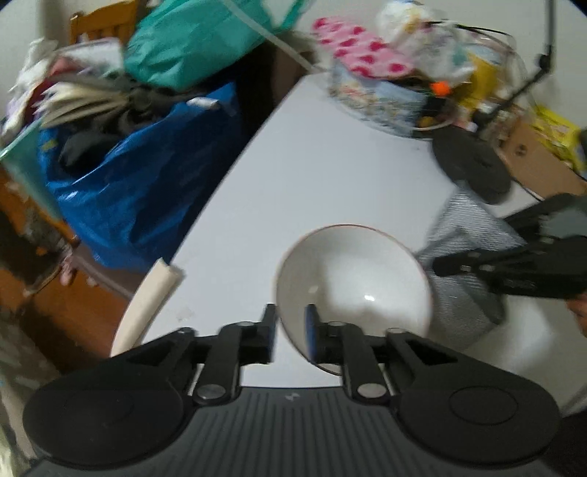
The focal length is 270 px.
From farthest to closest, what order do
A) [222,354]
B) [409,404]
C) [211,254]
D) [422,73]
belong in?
[422,73], [211,254], [222,354], [409,404]

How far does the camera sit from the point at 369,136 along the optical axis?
0.39m

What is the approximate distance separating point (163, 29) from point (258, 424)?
51.7 centimetres

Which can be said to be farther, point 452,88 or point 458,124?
point 458,124

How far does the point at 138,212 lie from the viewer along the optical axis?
1.174ft

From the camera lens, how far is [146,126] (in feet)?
1.01

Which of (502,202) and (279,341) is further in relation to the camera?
(502,202)

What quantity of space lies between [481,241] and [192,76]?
46.7cm

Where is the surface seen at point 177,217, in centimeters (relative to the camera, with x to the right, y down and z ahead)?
(-18.4, -4.2, 41.2)

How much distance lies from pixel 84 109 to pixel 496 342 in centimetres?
61.4

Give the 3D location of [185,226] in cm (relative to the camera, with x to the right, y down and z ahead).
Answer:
(-17.6, -2.9, 42.9)

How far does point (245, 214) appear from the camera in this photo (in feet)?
0.94

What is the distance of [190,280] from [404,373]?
215 millimetres

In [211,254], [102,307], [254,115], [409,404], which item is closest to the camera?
[409,404]

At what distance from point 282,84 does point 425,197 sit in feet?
1.24

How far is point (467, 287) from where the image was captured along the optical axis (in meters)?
0.18

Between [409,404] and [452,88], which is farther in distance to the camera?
[452,88]

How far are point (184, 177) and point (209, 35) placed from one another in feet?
0.86

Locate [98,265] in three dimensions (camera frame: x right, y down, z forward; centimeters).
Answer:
(-47.5, 5.4, 54.9)

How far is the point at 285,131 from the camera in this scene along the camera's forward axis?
370 mm

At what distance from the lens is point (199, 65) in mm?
372

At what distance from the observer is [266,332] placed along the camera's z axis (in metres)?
0.10

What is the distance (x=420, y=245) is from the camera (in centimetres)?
28.6
